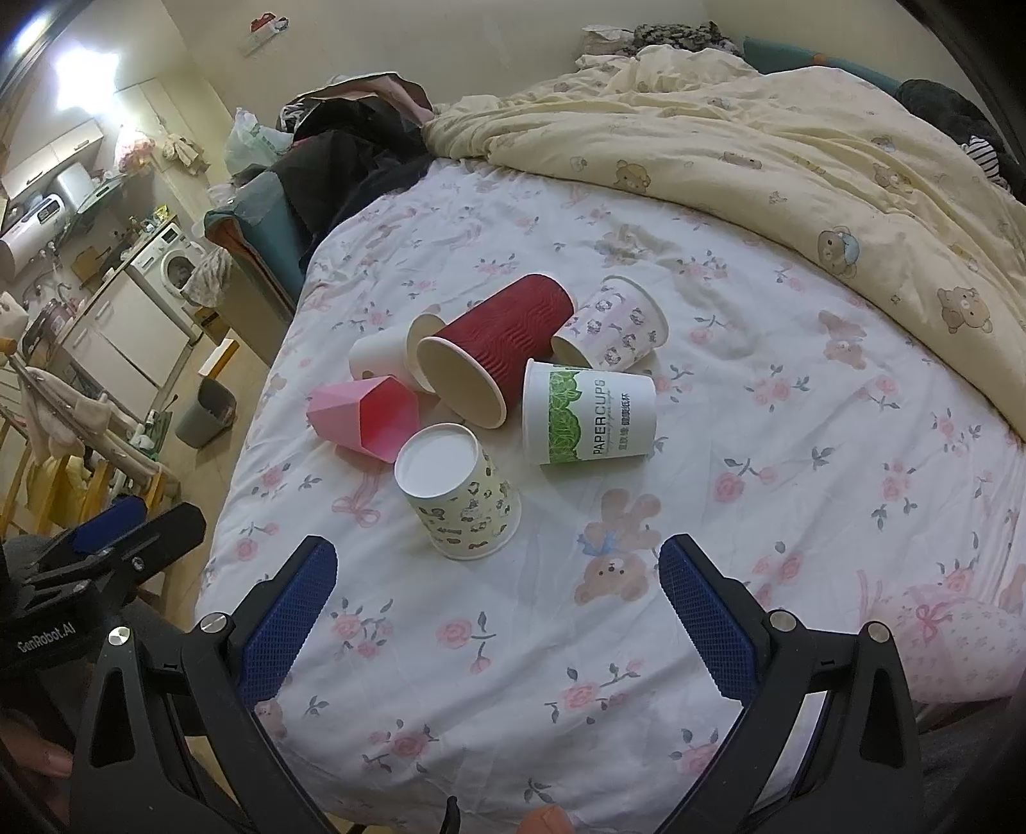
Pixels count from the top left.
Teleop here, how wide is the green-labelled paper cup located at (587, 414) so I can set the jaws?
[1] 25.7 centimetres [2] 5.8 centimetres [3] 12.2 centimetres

2

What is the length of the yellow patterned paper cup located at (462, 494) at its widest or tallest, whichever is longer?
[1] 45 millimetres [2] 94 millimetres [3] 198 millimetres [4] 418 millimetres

2

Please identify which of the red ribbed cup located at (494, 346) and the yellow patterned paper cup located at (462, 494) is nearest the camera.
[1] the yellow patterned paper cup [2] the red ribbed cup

1

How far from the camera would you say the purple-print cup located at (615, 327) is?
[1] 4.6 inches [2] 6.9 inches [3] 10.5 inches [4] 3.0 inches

3

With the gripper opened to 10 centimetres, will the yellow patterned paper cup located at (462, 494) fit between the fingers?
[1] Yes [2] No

1

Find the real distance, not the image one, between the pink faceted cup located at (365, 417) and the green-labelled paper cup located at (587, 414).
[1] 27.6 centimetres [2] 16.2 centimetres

2

